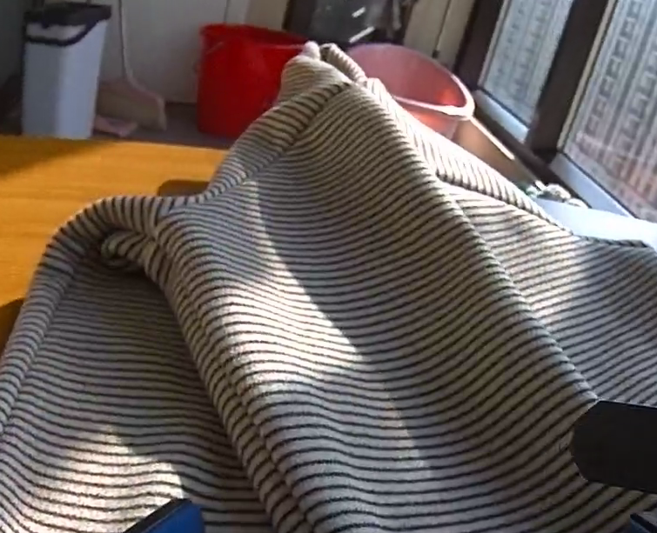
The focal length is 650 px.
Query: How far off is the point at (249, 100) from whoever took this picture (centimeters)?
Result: Seen from the camera, the point at (249, 100) lies at a depth of 196.8 centimeters.
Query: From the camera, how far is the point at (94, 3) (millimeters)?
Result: The depth of the point at (94, 3) is 1857 millimeters.
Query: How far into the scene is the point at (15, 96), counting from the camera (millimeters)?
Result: Looking through the camera, the point at (15, 96) is about 1833 millimeters away.
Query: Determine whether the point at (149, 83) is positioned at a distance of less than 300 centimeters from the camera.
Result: yes
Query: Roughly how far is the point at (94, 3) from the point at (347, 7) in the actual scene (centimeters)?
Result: A straight line from the point at (94, 3) to the point at (347, 7) would be 88.2 centimeters long.
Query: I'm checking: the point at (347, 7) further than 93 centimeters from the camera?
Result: yes
